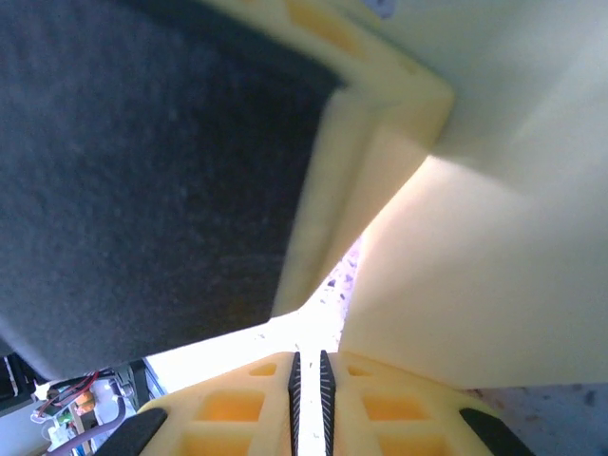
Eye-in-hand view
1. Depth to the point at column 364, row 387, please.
7.0 centimetres
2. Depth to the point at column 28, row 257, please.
3.2 centimetres
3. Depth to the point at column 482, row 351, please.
6.9 centimetres
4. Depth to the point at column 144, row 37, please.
2.1 centimetres
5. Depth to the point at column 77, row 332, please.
4.3 centimetres
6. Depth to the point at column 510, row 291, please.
6.2 centimetres
